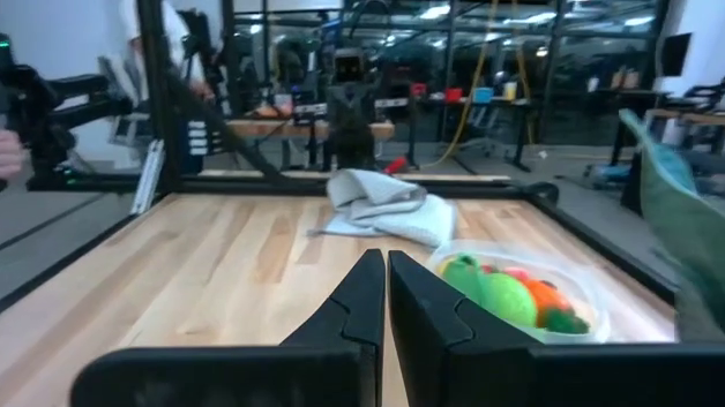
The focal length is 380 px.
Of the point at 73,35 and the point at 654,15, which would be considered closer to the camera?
the point at 73,35

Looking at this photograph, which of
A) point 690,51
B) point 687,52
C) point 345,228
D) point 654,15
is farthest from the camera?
point 654,15

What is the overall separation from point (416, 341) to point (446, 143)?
175.58 inches

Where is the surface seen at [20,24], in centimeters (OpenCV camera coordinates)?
(-301.6, -157.6, 325.4)

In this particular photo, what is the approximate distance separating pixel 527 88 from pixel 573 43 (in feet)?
2.133

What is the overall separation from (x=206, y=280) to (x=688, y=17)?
4.982 meters

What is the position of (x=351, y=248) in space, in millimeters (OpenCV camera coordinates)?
(-16, 64, 543)

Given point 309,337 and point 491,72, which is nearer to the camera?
point 309,337

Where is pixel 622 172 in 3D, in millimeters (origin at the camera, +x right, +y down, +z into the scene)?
(2446, -293, 3544)

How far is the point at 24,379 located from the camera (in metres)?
0.298

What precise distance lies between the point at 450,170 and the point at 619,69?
1.971 meters

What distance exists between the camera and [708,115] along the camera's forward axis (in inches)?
115.84

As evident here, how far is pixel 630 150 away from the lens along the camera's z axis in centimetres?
392.1

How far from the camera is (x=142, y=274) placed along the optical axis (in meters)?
0.453

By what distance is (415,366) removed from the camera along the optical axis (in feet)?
0.267

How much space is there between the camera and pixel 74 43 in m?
3.299

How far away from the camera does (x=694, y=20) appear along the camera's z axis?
11.871 feet

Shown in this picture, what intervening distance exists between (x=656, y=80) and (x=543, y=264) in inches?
166.51

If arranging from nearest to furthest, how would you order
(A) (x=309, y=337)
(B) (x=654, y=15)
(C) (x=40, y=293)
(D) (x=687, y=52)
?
1. (A) (x=309, y=337)
2. (C) (x=40, y=293)
3. (D) (x=687, y=52)
4. (B) (x=654, y=15)

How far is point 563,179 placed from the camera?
153.11 inches

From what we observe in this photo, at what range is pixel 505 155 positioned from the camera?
14.731ft

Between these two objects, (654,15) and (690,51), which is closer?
(690,51)

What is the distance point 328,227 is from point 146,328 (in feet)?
0.990
